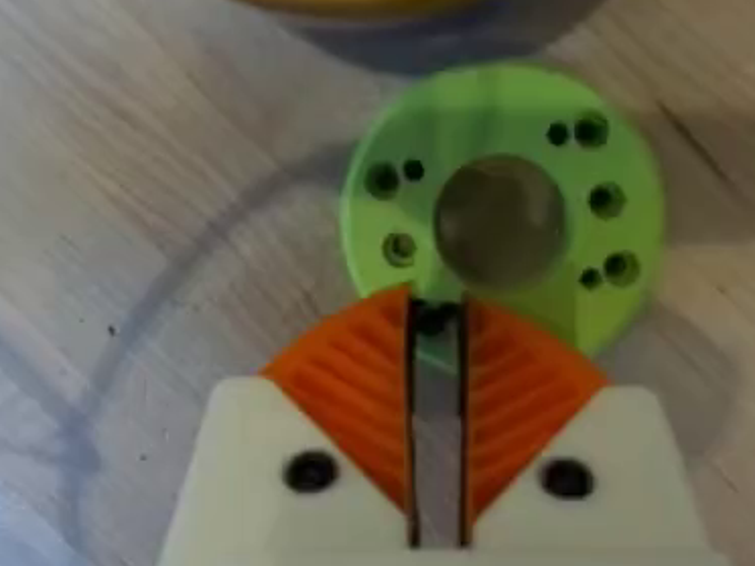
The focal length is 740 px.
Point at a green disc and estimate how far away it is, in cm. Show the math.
Location: (504, 199)
Opposite edges: (356, 155), (660, 236)
Apparent size = sqrt((660 - 356)**2 + (236 - 155)**2) = 315 px
Actual size ~ 8.5 cm
Distance = focal length * actual size / apparent size = 740 * 8.5 / 315 = 20.0 cm
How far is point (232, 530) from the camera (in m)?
0.130
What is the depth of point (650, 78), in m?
0.212
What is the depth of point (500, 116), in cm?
19.7
